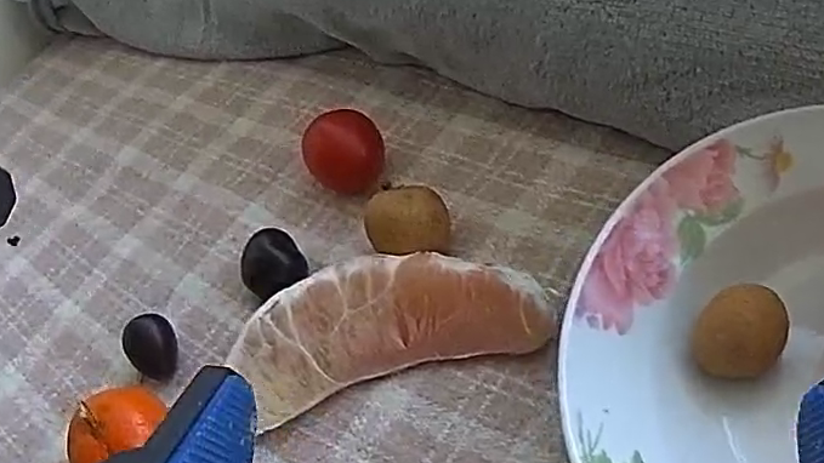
(1) need distance the floral plate at (681, 459) to the red cherry tomato at (344, 153)
I need it in inches. Answer in a sentence.
Solution: The real-world distance between the floral plate at (681, 459) and the red cherry tomato at (344, 153) is approximately 6.4 inches.
(2) how wide the red cherry tomato at (344, 153) is in inches? Answer in a sentence.
Solution: To fit around the red cherry tomato at (344, 153), the fingers should spread 1.3 inches.
